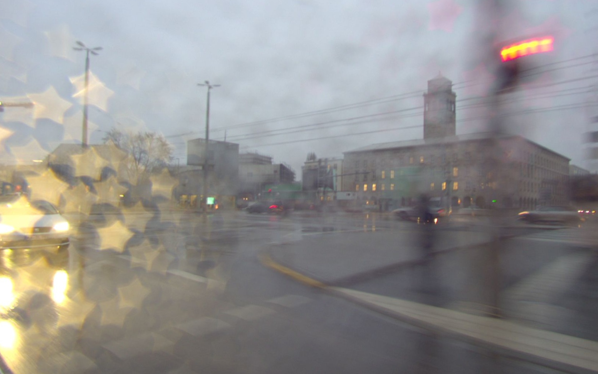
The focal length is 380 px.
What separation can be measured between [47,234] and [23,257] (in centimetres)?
81

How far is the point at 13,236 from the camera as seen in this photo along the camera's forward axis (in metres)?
10.5

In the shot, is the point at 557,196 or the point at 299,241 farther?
the point at 299,241

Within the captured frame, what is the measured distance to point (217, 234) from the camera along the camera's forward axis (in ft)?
130

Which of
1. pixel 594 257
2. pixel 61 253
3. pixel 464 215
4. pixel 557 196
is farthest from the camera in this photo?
pixel 464 215

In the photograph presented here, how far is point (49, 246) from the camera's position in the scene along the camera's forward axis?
11.4 metres

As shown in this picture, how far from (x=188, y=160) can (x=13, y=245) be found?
69.5m

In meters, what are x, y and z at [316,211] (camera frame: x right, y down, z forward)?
(3.26, 4.27, 69.52)

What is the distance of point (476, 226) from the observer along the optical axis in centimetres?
2107

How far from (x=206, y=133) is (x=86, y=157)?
43.4 feet

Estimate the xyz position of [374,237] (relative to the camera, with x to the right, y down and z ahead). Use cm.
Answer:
(251, 163, 1274)

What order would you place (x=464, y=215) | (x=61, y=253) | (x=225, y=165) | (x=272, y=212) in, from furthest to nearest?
(x=225, y=165), (x=464, y=215), (x=272, y=212), (x=61, y=253)

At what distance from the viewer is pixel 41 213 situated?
11.7m

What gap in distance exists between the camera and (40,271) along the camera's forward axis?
10.9 metres

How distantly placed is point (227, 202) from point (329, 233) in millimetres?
25448

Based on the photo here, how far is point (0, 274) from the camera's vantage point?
10.3m

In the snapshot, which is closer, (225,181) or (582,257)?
(582,257)

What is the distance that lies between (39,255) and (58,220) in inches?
40.0

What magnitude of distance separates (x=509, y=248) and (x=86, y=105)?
37438 millimetres

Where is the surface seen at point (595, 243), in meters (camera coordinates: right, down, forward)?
(4.15, 0.77, 5.30)

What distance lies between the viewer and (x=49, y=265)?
11.0m

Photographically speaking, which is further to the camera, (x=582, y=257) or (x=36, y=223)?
(x=36, y=223)

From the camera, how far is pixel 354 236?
43.2 feet
